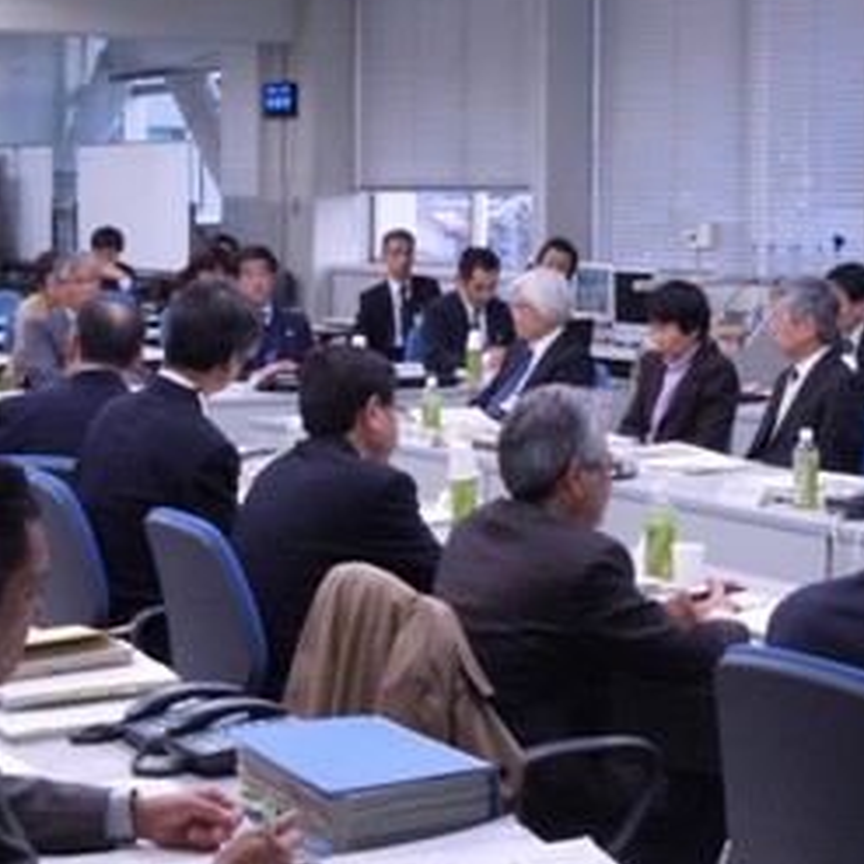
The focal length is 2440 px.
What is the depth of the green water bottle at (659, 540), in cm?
497.1
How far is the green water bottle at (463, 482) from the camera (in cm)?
579.7
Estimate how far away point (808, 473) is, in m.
6.151
